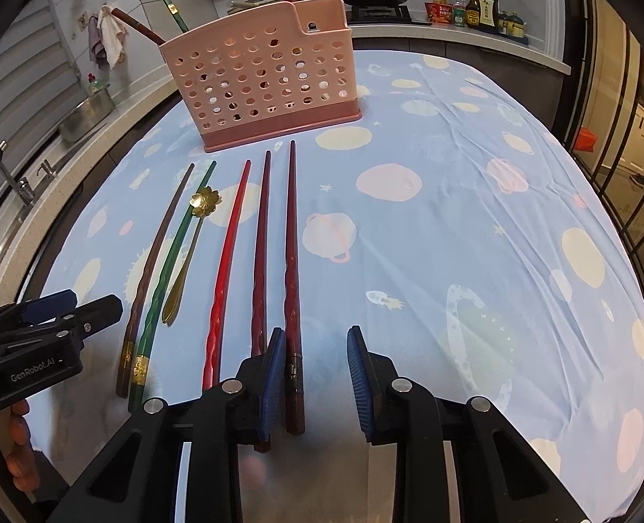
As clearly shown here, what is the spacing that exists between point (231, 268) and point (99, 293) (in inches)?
5.75

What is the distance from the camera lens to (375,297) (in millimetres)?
139

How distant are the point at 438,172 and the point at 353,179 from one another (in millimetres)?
70

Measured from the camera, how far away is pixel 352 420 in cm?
10.5

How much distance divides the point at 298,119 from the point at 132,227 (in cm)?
20.5

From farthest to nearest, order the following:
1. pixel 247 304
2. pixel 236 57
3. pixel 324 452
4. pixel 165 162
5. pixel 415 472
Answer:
1. pixel 165 162
2. pixel 236 57
3. pixel 247 304
4. pixel 324 452
5. pixel 415 472

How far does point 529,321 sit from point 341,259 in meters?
0.120

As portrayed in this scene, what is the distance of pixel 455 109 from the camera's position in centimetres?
25.5

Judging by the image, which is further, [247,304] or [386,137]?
[386,137]

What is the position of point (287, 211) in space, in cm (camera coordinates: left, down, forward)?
(2.4, -3.5, 18.5)

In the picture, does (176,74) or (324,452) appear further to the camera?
(176,74)

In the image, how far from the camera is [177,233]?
0.195 m

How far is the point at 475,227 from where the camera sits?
15.4 centimetres

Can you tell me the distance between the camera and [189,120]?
0.363 metres

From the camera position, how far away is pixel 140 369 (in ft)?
0.427

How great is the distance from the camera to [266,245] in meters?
0.172

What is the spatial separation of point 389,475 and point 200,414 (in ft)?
0.284

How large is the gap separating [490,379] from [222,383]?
120 mm

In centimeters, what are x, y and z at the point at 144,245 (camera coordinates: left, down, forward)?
(15.8, -1.6, 19.8)

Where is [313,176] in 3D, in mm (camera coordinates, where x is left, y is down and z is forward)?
(7, -68, 206)

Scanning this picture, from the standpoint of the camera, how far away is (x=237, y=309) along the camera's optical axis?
14.8cm

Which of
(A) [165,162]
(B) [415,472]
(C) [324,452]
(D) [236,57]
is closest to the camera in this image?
(B) [415,472]

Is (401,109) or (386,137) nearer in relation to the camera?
(386,137)
